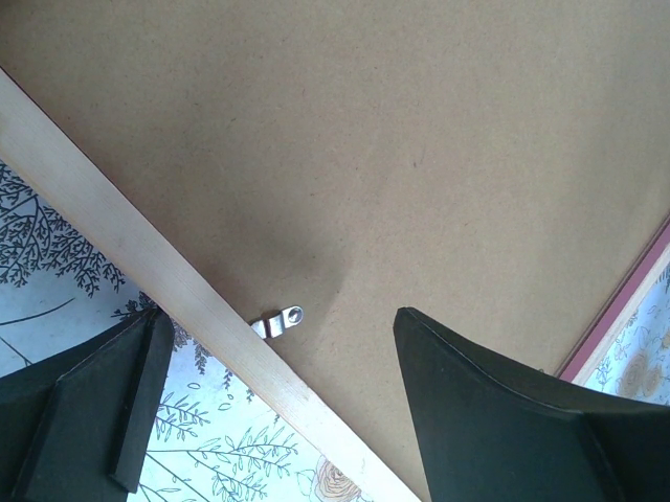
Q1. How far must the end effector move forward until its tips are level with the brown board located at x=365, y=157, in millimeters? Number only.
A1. 59

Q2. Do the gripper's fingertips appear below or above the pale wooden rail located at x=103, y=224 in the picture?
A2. Below.

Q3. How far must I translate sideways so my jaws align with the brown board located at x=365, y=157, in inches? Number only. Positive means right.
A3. +1.3

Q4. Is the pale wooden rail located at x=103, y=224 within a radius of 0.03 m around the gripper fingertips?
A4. No.

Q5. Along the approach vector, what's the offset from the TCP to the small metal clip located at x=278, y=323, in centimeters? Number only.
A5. 0.6

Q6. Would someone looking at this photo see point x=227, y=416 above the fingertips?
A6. No.

